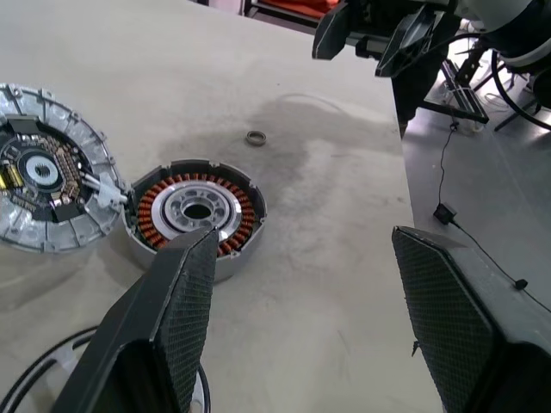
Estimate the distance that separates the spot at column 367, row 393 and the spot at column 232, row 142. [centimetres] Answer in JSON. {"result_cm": 23.1}
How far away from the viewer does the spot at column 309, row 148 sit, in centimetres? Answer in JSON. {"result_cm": 33.9}
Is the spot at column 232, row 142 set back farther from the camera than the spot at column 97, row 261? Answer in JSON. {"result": true}
